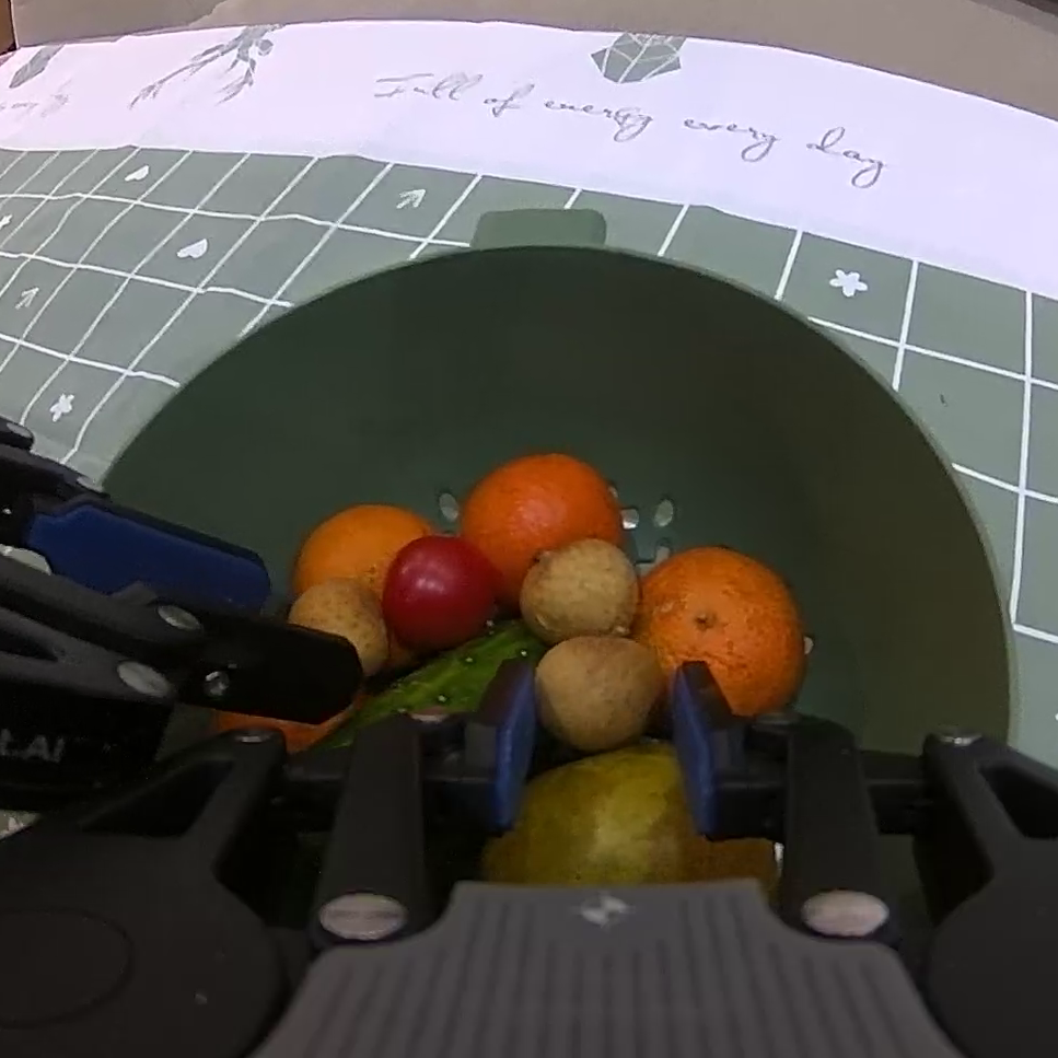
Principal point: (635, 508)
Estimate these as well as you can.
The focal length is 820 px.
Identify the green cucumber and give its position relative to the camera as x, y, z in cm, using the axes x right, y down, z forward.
(-3.3, 4.2, 16.9)
